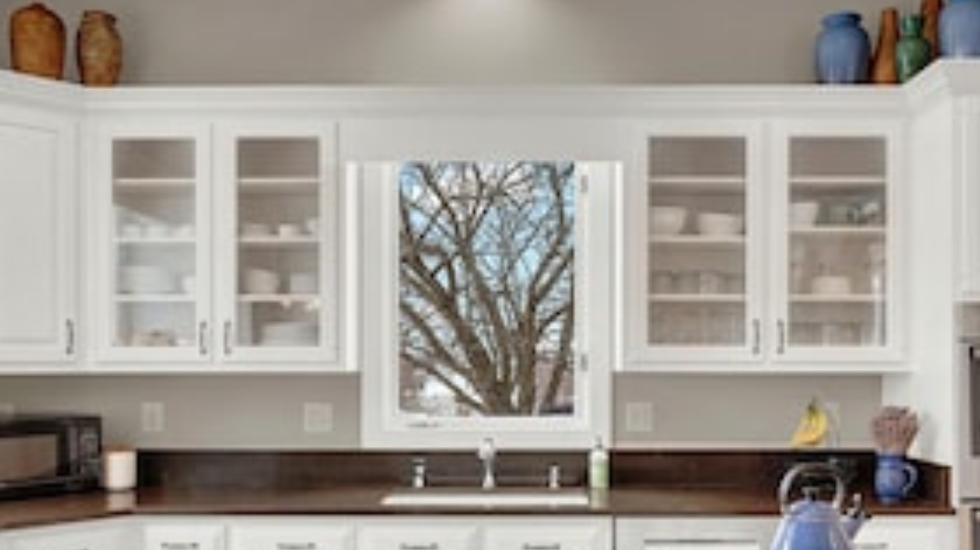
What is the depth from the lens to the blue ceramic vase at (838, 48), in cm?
399.2
